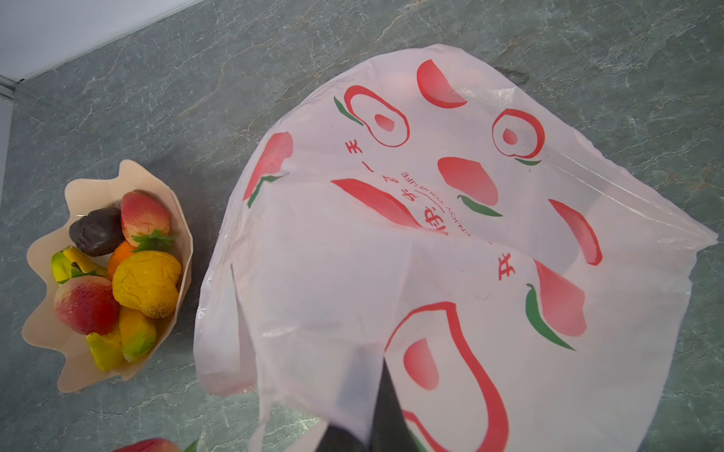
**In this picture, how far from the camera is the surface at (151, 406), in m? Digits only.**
0.333

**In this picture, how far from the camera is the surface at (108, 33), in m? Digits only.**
0.477

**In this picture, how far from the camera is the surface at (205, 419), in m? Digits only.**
0.313

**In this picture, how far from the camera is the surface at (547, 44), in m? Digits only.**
0.296

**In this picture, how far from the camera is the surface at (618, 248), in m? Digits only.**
0.227

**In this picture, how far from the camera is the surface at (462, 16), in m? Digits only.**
0.324

